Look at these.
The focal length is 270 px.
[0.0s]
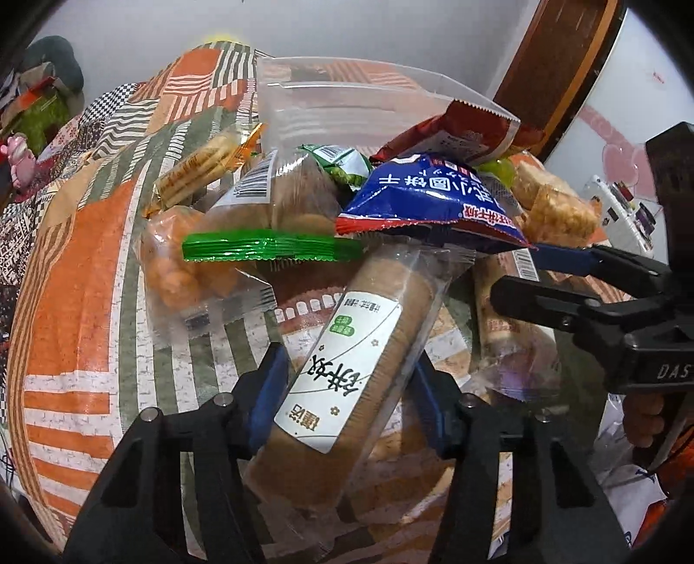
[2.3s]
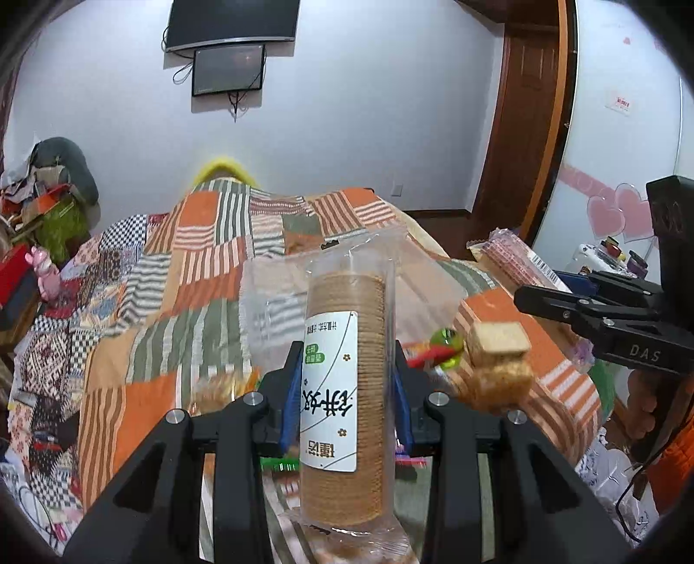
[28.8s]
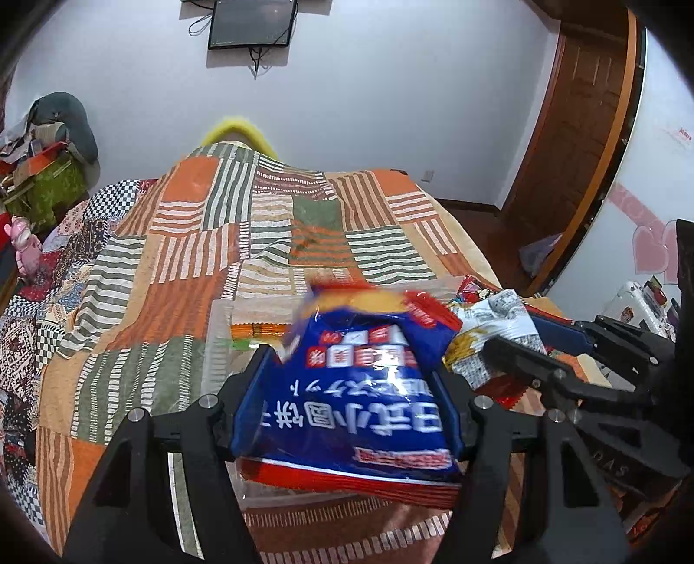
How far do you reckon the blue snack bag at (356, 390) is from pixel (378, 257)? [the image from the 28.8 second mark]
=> 40.9 cm
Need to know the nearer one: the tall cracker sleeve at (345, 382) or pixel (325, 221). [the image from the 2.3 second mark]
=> the tall cracker sleeve at (345, 382)
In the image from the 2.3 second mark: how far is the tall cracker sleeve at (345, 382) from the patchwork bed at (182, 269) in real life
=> 59.6 cm
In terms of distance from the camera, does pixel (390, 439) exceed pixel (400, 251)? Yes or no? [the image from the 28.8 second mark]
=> no
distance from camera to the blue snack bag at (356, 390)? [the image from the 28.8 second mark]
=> 8.0 cm
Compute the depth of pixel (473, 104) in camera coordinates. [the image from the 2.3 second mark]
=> 165.7 cm
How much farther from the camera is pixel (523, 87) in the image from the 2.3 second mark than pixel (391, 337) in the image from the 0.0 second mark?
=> 123.1 cm
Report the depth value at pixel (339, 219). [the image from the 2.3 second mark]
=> 76.0 cm
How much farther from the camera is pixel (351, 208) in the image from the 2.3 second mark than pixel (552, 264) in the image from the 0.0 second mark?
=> 70.6 cm
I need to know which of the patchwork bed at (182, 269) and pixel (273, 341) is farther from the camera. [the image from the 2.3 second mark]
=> the patchwork bed at (182, 269)
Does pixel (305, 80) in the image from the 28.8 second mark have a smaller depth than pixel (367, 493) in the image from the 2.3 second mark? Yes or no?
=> no
